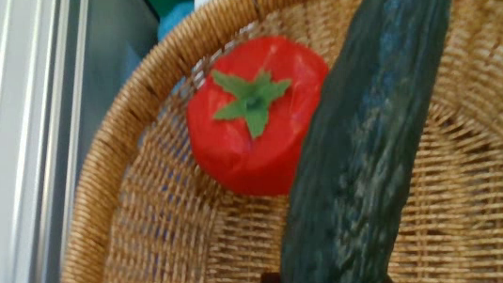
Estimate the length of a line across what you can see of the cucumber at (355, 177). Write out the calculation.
True size ≈ 2.9 cm
Opposite edges: (298, 167), (408, 188)
Size in pixels = √((408 - 298)² + (188 - 167)²) = 112 px
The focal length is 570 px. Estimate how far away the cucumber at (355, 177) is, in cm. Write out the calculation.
Distance from the camera = focal length × true size / size in pixels = 570 × 2.9 / 112 = 14.8 cm
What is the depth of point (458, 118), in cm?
29.4
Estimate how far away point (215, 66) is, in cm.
27.5
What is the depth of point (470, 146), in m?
0.288
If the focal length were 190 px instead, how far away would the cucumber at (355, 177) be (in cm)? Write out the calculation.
Distance from the camera = focal length × true size / size in pixels = 190 × 2.9 / 112 = 4.9 cm
